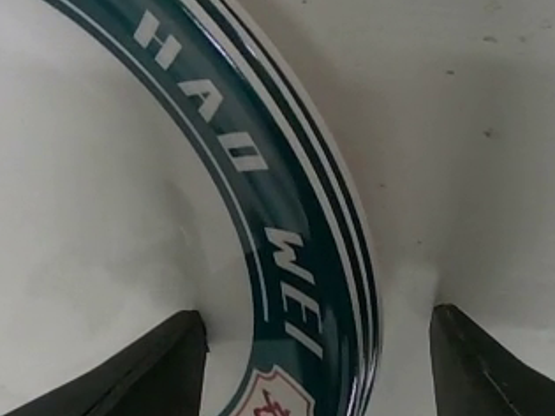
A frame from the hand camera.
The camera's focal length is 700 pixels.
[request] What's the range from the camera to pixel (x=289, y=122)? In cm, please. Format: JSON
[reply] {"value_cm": 11.5}
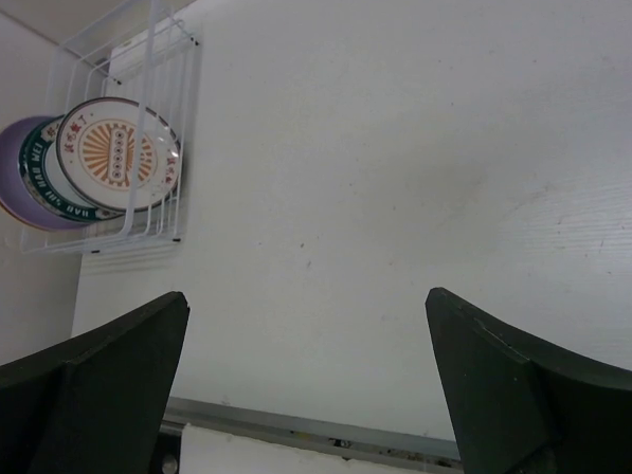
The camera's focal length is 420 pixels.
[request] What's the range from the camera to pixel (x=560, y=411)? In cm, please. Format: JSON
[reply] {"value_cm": 6.5}
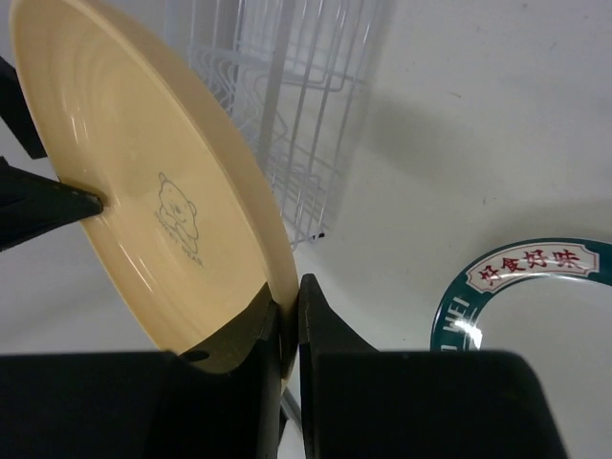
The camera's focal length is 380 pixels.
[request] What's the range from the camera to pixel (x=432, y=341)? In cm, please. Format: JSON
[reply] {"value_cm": 27.7}
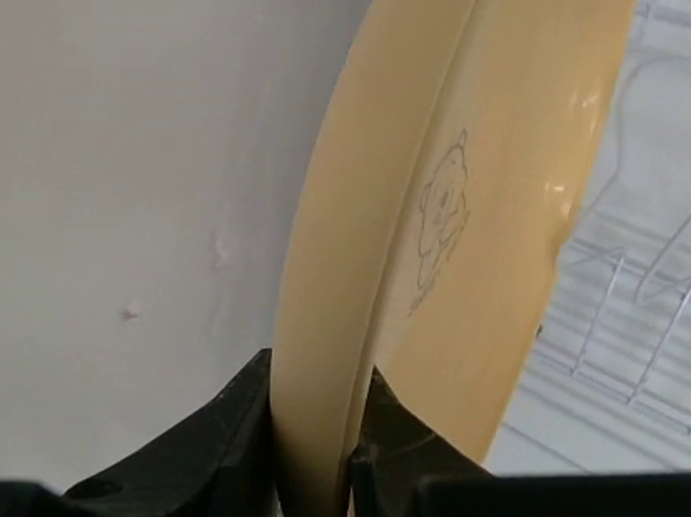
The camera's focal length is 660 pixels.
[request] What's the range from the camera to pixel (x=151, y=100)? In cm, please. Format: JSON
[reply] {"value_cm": 26.0}
